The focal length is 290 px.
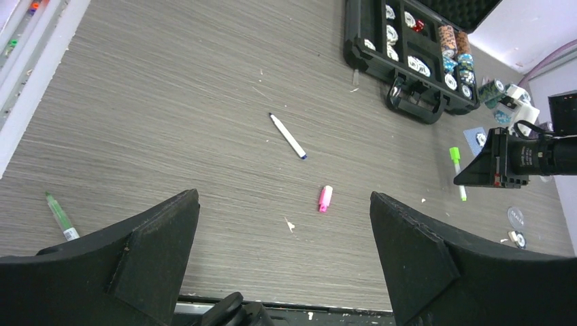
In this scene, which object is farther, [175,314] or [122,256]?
[175,314]

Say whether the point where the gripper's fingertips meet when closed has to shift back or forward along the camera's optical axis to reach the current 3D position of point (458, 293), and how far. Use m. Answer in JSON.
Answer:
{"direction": "back", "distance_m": 0.076}

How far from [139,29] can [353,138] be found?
36.4cm

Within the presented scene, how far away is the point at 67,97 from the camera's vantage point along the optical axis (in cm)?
33.5

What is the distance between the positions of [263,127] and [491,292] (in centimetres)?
39.4

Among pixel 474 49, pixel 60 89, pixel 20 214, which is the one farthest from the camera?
pixel 474 49

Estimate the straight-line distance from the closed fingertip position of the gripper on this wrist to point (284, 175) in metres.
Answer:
0.279

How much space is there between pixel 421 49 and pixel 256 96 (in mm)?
387

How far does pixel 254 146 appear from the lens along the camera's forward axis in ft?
1.382

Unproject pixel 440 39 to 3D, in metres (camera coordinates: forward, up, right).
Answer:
(0.649, 0.281, 0.339)

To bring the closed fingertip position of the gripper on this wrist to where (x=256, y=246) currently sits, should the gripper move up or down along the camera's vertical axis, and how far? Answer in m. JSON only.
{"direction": "down", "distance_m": 0.087}

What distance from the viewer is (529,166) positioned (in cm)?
44.8

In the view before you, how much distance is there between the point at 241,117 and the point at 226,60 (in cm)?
9.6

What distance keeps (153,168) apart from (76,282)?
0.311 metres

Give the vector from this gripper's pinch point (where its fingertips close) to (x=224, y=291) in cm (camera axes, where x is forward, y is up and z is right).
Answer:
(19.5, -13.2, -7.3)

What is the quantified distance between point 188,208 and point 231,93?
0.323 meters

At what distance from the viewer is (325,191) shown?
1.442 ft

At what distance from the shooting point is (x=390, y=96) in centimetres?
55.7

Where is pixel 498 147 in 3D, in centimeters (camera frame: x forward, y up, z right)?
(48.1, 2.8, 34.7)

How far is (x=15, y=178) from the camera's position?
0.959 feet

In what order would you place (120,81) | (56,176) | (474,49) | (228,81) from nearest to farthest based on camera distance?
(56,176)
(120,81)
(228,81)
(474,49)

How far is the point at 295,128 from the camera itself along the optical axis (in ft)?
1.520

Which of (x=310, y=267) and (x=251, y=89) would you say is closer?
(x=310, y=267)

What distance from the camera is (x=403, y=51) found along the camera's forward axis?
22.60 inches

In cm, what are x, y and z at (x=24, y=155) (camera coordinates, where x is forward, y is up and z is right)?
(30.1, 1.0, -27.3)

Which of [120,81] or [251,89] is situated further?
[251,89]

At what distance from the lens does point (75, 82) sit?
1.129 ft
